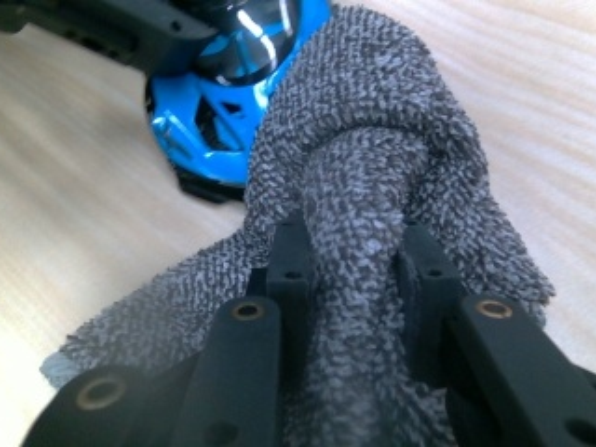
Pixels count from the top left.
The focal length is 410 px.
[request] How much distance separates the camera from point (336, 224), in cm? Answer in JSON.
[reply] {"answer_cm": 7.9}
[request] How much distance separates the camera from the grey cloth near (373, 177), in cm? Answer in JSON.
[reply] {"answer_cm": 8.0}
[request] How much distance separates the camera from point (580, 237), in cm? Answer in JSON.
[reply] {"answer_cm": 11.6}
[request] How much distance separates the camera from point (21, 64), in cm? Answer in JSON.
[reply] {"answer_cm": 17.2}
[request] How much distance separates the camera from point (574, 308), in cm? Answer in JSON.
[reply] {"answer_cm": 11.1}
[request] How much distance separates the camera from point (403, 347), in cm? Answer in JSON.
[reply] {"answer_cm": 7.5}
